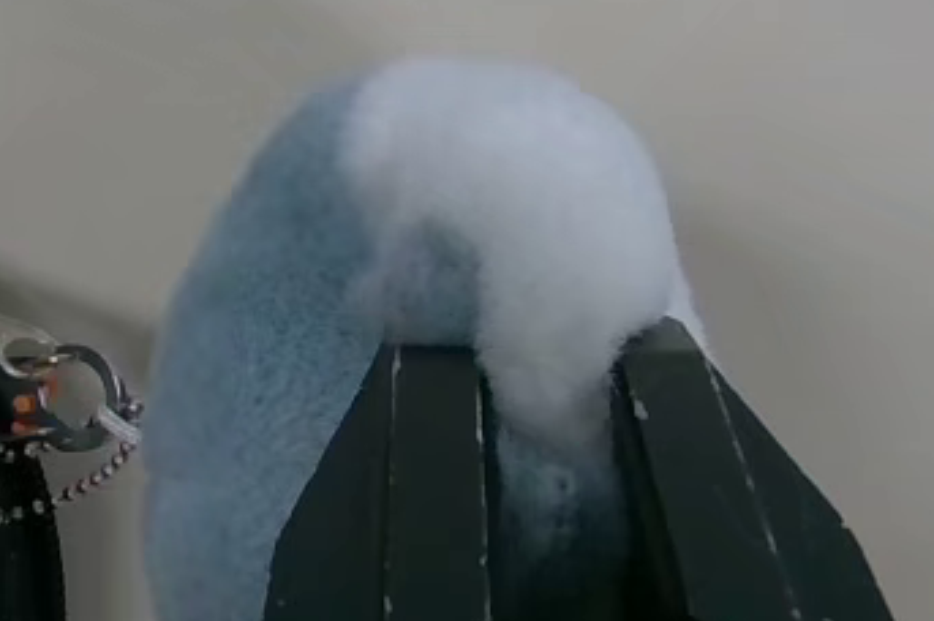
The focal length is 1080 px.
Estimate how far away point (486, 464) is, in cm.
7.2
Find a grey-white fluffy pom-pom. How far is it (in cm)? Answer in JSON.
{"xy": [437, 254], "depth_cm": 8.7}
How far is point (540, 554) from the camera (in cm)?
7.8
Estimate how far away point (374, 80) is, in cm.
10.3
